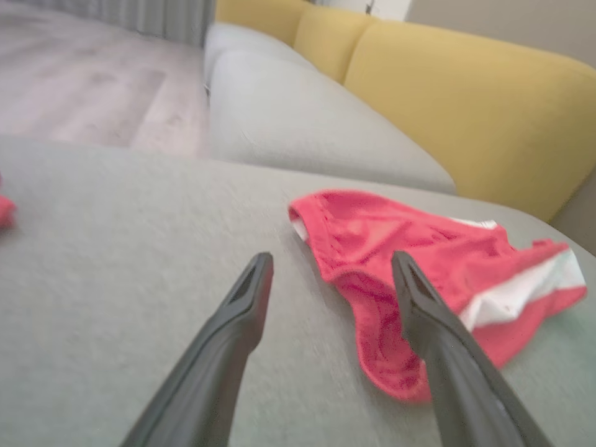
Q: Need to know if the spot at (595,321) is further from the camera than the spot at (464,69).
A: No.
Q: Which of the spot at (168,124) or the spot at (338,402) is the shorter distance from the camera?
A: The spot at (338,402).
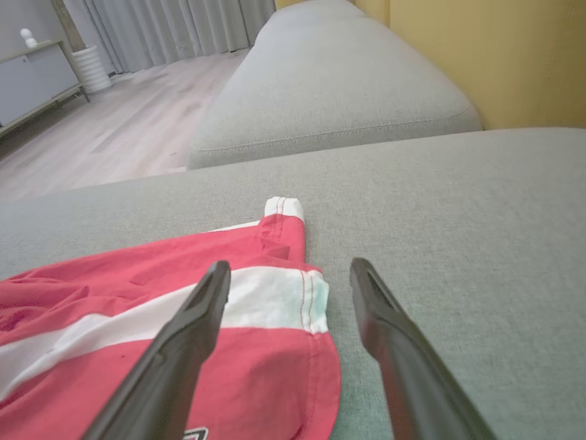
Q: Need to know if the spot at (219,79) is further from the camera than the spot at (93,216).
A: Yes.
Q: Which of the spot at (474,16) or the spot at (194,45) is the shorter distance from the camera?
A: The spot at (474,16).
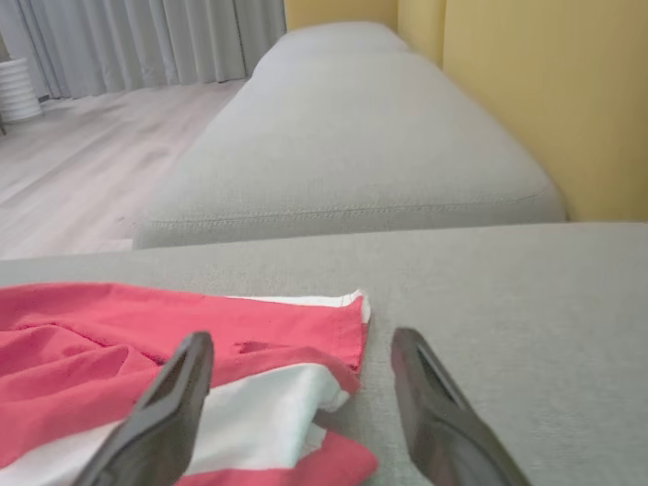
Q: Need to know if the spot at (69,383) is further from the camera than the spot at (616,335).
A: No.
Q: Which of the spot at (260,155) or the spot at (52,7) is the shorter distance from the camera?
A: The spot at (260,155).
